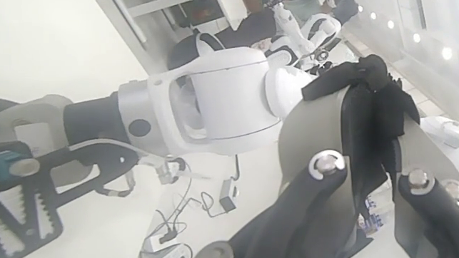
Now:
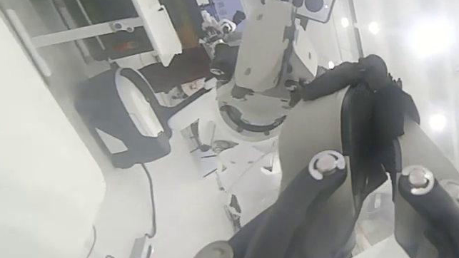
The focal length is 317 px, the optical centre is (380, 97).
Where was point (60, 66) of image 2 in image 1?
[153, 33]
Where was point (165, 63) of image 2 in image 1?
[234, 27]
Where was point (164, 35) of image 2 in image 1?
[232, 2]
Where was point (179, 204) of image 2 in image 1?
[257, 153]
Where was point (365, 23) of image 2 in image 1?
out of view
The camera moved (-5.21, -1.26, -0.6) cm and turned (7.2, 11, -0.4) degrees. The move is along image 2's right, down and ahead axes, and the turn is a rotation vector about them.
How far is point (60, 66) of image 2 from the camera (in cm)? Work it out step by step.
Same point in image 1: (153, 33)
Lens distortion: small
Corrected for the turn = (153, 33) rotated by (-7.2, -11, 0.4) degrees = (51, 64)
Parallax in x = 51 - 60 = -9 px, too small to triangulate
Estimated depth ≈ 206.8 cm
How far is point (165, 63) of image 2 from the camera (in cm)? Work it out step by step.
Same point in image 1: (234, 27)
Lens distortion: small
Corrected for the turn = (234, 27) rotated by (-7.2, -11, 0.4) degrees = (157, 61)
Parallax in x = 157 - 165 = -8 px, too small to triangulate
Estimated depth ≈ 209.6 cm
